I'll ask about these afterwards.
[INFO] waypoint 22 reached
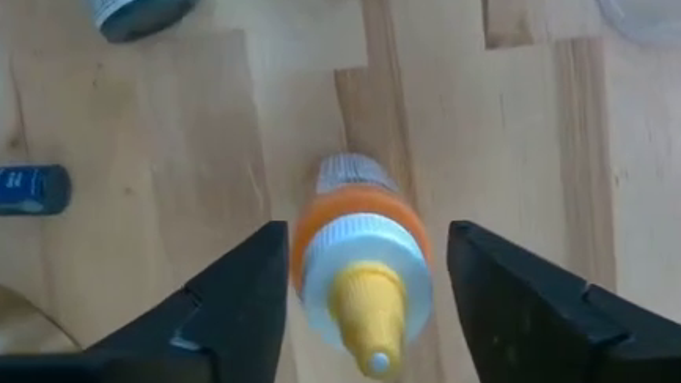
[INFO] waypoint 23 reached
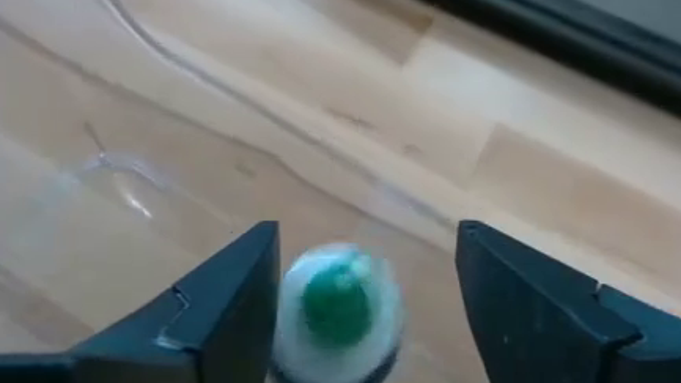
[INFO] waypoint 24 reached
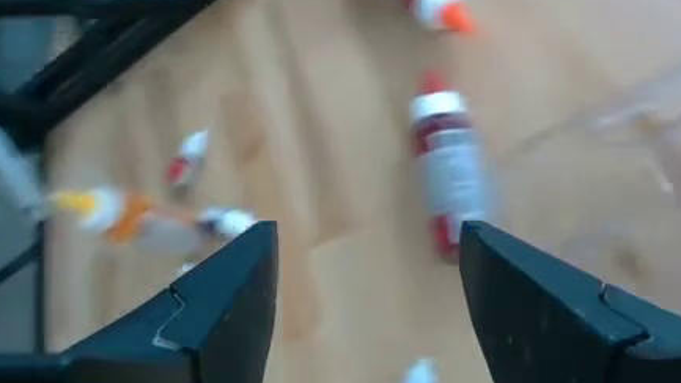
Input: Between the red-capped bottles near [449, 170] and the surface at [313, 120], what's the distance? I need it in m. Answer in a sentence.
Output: I'd say 0.134 m.
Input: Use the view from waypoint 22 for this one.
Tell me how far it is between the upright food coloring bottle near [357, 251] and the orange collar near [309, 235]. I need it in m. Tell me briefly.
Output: Close to 0.015 m.
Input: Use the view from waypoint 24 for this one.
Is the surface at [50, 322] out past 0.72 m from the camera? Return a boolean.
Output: False
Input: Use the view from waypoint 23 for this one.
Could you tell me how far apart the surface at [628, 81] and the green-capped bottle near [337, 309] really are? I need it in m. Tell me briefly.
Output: Straight line: 0.232 m.
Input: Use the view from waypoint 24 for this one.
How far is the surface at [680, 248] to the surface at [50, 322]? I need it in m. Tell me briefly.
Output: approx 0.483 m
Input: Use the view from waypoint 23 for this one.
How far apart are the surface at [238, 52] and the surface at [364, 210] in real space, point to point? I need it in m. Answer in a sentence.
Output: My estimate is 0.107 m.
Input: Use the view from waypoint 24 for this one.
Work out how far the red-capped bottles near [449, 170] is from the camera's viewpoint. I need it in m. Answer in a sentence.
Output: The red-capped bottles near [449, 170] sit about 0.275 m away.
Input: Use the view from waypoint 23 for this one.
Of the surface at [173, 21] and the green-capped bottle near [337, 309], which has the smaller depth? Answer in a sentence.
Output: The green-capped bottle near [337, 309] sits closer.
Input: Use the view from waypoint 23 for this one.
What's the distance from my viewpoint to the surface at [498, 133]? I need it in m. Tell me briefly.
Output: 0.251 m or so.
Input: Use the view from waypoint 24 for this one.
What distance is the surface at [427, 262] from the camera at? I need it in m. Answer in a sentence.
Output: I'd say 0.302 m.
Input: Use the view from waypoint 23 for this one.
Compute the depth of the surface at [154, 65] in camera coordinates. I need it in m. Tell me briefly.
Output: Somewhere near 0.252 m.
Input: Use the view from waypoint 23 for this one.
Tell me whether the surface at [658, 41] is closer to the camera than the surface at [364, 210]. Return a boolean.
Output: False
